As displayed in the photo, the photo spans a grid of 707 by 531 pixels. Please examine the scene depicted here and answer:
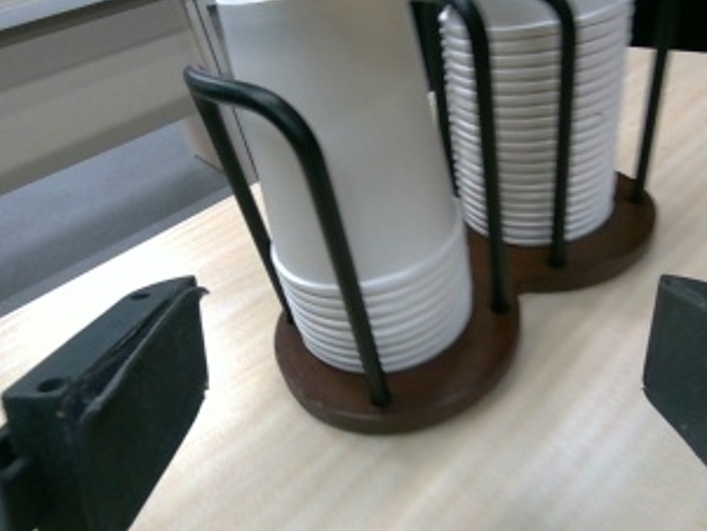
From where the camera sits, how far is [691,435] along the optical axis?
8.0 cm

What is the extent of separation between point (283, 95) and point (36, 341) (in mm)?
224

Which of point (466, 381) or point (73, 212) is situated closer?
point (466, 381)

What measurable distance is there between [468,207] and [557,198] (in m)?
0.055

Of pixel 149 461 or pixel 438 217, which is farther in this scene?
pixel 438 217

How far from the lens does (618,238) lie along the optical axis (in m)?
0.227

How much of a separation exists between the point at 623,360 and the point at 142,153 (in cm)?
235.1

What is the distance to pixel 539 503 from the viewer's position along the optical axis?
0.156 m

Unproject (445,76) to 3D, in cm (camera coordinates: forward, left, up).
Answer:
(22.0, -4.0, 8.3)

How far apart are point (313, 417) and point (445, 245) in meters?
0.086

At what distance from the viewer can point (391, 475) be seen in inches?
6.88

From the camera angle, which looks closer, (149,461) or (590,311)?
(149,461)

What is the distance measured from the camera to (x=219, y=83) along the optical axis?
0.128 metres

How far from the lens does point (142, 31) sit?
1354 millimetres

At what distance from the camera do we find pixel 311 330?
0.641 feet

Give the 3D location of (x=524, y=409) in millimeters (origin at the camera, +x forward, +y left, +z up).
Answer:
(183, -63, -53)

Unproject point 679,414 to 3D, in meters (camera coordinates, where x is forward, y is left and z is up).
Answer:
(0.082, -0.055, -0.025)

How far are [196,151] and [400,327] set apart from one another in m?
2.081

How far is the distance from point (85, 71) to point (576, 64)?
4.732 feet

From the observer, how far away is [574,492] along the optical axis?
156mm

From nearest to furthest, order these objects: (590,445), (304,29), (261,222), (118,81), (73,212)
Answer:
(304,29)
(590,445)
(261,222)
(118,81)
(73,212)

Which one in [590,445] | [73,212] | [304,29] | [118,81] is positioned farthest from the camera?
[73,212]

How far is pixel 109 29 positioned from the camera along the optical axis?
1.312 m
